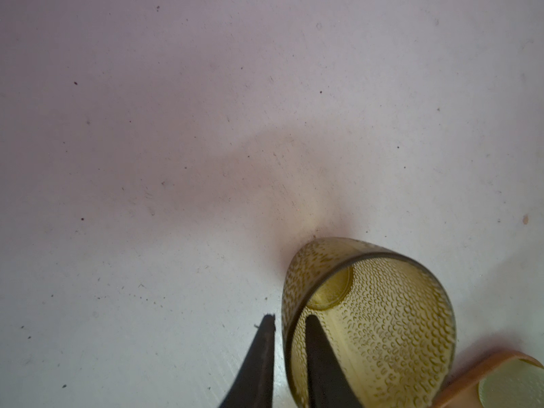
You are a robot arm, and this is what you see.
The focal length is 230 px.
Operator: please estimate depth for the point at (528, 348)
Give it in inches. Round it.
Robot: Roughly 7 in
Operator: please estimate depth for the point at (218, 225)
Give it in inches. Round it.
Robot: Roughly 6 in
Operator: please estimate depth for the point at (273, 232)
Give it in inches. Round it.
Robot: Roughly 6 in
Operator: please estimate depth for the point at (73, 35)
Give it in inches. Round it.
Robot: Roughly 6 in
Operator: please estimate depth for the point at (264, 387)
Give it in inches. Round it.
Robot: Roughly 3 in
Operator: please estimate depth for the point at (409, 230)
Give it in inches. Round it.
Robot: Roughly 7 in
